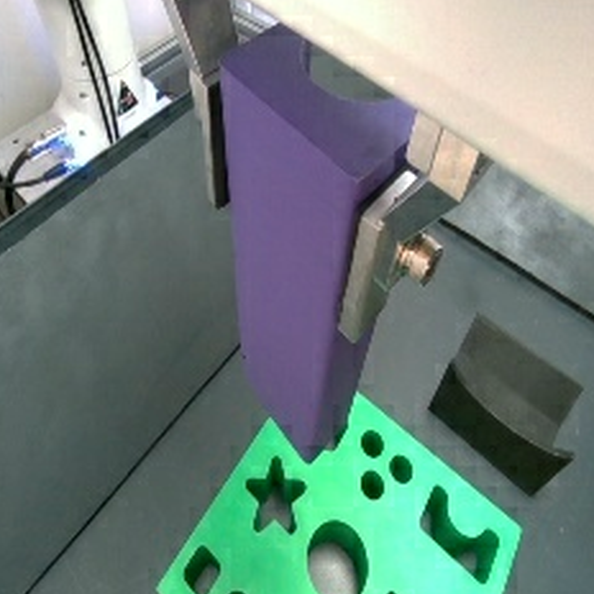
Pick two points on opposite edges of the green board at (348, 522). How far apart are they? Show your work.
Actual span ≈ 27.6 cm
Opposite edges: (203, 522), (510, 522)
Apparent span = 510 − 203 = 307 px
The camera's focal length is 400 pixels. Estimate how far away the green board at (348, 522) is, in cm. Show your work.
Depth = focal length × actual span ÷ apparent span = 400 × 27.6 ÷ 307 = 36.0 cm
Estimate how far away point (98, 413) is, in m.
0.413
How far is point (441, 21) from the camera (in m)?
0.065
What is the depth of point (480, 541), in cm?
37.0
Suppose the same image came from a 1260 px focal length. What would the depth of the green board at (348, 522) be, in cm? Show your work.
Depth = focal length × actual span ÷ apparent span = 1260 × 27.6 ÷ 307 = 113.3 cm
